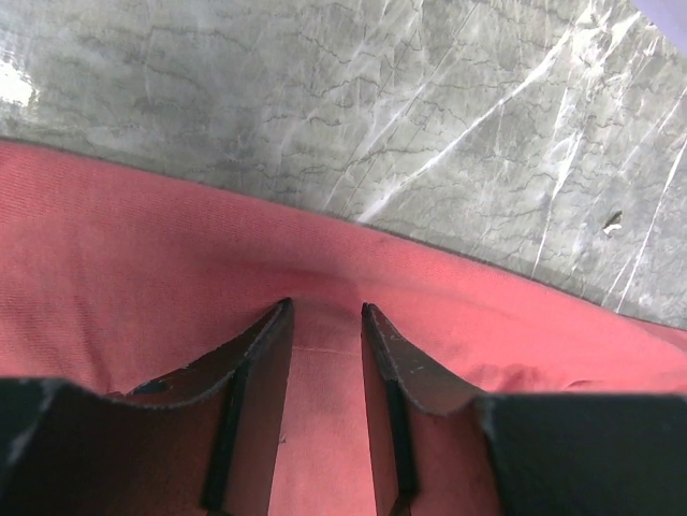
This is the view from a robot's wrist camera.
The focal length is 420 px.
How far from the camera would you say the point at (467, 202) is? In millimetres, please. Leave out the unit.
178
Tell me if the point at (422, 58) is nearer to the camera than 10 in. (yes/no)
yes
